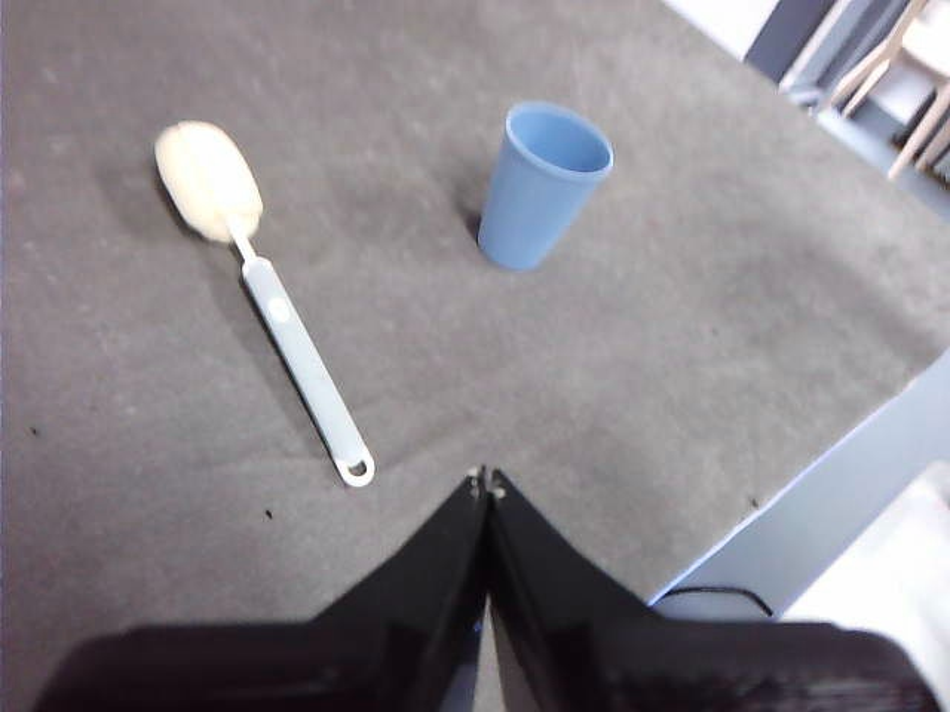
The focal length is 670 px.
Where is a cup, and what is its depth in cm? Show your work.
Location: (545, 199)
Opposite edges: (527, 268), (567, 110)
Apparent span = sqrt((567 - 527)**2 + (268 - 110)**2) = 163 px
True span ~ 12.0 cm
Depth = focal length * true span / apparent span = 670 * 12.0 / 163 = 49.3 cm
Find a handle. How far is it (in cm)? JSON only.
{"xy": [354, 463], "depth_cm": 38.4}
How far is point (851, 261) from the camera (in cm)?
72.3
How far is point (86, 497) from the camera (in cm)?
33.2
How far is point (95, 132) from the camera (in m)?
0.488
